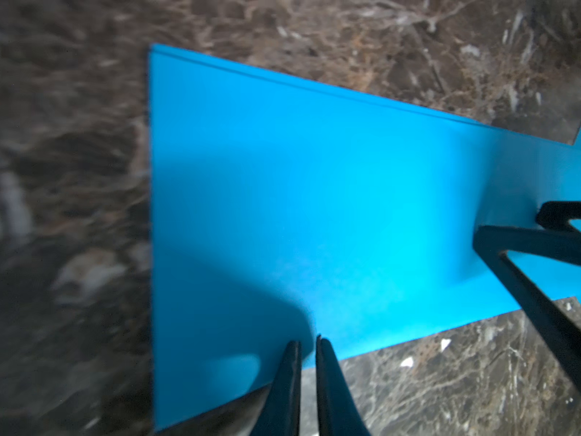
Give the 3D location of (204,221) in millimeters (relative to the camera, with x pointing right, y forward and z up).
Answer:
(-28, 83, -1)

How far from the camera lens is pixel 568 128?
0.168 m

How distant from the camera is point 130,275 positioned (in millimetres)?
77

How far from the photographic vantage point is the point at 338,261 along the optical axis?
102 mm

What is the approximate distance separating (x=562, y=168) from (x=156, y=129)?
256 mm

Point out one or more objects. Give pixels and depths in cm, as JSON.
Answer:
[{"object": "paper", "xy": [301, 208], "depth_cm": 9.5}]

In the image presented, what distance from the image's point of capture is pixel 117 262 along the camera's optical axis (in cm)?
7.6

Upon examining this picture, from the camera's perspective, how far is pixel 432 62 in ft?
0.379

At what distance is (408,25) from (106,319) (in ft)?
0.525

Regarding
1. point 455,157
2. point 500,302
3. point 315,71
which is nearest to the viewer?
point 315,71

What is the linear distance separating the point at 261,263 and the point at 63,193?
2.36 inches

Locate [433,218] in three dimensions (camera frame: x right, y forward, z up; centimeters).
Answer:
(7.3, 12.1, 0.0)

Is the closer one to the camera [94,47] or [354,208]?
[94,47]

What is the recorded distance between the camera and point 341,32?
9.7 centimetres

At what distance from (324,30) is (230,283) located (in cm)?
9.7

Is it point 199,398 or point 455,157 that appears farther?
point 455,157

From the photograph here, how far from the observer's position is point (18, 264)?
0.069 meters

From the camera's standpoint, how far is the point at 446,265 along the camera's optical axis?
12.6 cm
